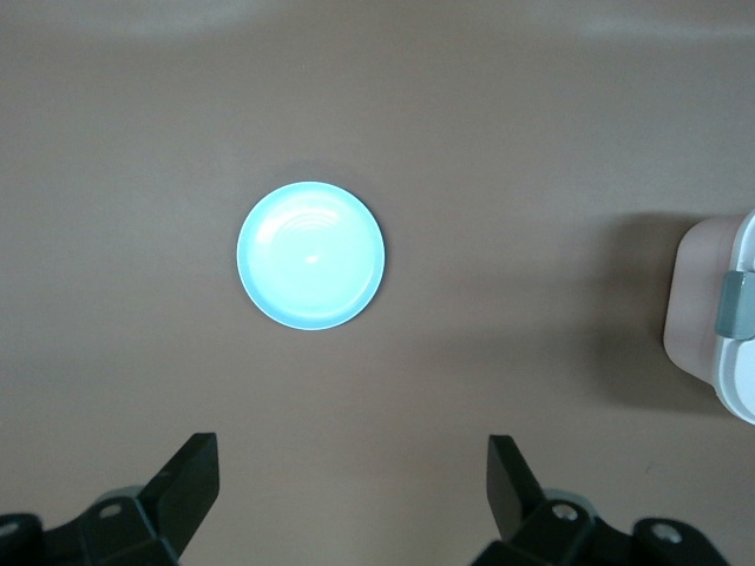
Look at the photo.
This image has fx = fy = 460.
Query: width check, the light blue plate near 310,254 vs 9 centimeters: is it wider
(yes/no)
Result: Yes
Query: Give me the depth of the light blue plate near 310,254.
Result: 58.4 centimeters, roughly.
